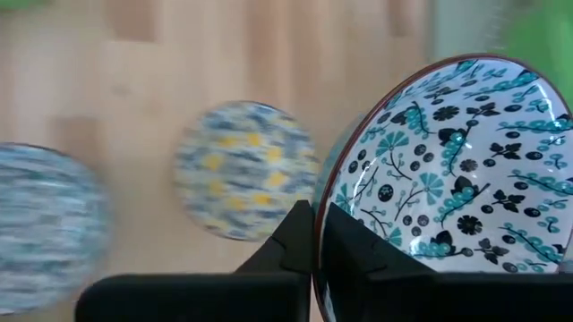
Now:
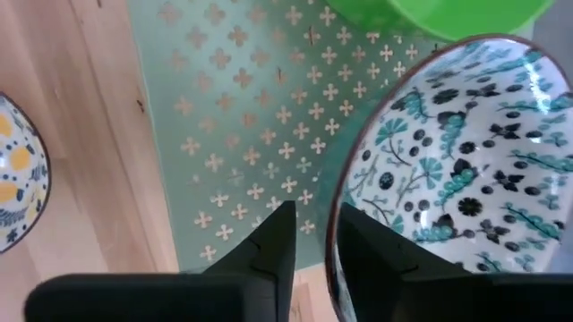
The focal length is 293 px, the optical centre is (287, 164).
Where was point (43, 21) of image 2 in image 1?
[296, 101]
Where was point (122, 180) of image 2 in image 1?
hidden
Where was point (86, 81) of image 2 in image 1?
[309, 138]
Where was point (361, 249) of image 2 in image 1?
on the gripper
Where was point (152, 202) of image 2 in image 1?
hidden
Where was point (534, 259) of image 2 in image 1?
out of view
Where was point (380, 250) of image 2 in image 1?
on the gripper
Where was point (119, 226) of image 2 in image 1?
hidden
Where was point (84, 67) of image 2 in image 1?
[310, 129]
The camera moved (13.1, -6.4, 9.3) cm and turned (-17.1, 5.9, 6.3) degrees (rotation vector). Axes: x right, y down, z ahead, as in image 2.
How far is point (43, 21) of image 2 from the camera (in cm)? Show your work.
In image 1: (296, 101)
Lens distortion: small
Without the rotation = (296, 101) rotated by (17.1, -5.9, -6.3) degrees = (252, 1)
Parallax in x = 252 - 43 = 209 px
Pixels from centre = 252 - 287 = -35 px
Depth = (focal length * move right - pixels from centre * move ahead) / parallax = (293 * 13.1 - (-35) * 9.3) / 209 = (3838.3 - (-325.5)) / 209 = 4163.8 / 209 = 19.9 cm
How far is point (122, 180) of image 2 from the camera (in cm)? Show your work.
In image 1: hidden, so can't triangulate
Depth ~ 23.5 cm
